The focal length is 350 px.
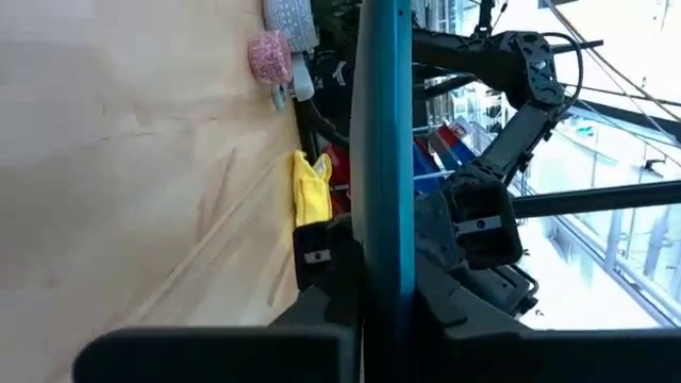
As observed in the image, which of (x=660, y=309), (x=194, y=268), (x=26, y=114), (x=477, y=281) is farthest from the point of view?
(x=660, y=309)

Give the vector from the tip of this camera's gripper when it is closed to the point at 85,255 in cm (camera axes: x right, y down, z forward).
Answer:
(-13.4, 1.0, 5.4)

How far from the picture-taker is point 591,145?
3.279m

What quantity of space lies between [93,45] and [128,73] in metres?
0.025

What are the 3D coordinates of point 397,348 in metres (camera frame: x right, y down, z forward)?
(0.011, 0.032, 0.071)

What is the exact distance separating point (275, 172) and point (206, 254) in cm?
21.4

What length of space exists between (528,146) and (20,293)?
44.4 cm

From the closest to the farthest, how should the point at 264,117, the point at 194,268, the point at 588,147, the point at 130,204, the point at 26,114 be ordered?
the point at 26,114
the point at 130,204
the point at 194,268
the point at 264,117
the point at 588,147

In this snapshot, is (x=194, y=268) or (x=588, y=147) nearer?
(x=194, y=268)

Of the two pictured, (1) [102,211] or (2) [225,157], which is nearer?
(1) [102,211]

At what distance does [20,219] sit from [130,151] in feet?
0.244

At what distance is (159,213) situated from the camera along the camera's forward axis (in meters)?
0.220

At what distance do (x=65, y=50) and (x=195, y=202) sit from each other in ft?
0.414

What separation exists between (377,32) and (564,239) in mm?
3948

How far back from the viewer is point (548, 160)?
11.930 ft

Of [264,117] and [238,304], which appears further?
[264,117]

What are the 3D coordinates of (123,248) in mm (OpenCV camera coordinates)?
(-120, 29, 187)

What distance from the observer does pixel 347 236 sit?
0.249 m

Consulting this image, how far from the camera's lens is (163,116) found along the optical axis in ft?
0.779

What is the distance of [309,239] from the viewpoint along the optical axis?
0.320 m

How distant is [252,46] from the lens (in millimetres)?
423

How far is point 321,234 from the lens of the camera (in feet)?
1.044

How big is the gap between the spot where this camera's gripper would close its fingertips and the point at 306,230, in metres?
0.218

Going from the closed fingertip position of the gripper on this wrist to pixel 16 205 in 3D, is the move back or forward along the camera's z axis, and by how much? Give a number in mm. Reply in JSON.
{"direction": "forward", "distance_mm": 26}

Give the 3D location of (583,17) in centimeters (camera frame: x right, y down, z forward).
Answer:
(218.9, -161.8, 310.5)

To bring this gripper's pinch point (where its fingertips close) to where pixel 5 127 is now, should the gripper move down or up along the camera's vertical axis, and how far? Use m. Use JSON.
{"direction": "up", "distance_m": 0.046}

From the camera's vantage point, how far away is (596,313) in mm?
3062
